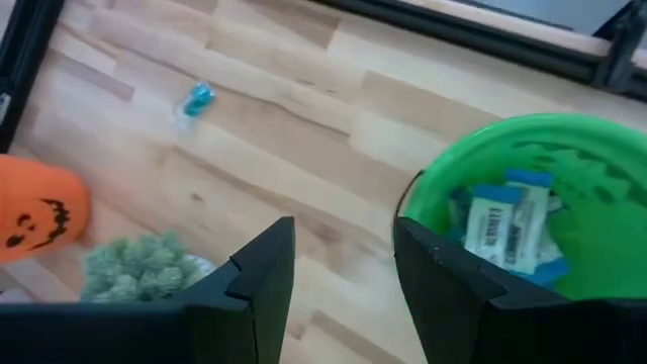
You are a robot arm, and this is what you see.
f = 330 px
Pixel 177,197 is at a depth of 0.43 m.
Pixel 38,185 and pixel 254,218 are 0.27 m apart.
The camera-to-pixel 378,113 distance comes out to 0.36 m.
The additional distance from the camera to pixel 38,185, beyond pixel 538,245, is 0.14 m.
